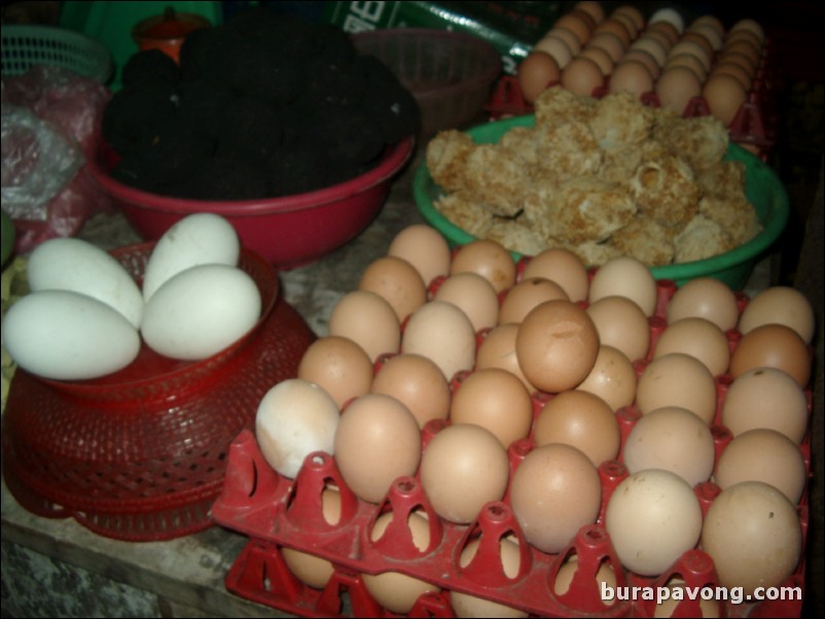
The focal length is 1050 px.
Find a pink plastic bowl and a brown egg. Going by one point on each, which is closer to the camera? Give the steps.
Pink plastic bowl: at (273, 217), depth ~ 74.2 cm
Brown egg: at (752, 536), depth ~ 51.2 cm
Depths: 51.2 < 74.2
Closer to the camera: brown egg
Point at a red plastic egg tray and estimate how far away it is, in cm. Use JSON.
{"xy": [438, 560], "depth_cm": 53.4}
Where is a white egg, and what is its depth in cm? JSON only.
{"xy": [201, 312], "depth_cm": 58.5}
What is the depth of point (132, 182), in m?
0.760
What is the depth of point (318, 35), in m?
0.807
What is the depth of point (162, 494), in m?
0.593
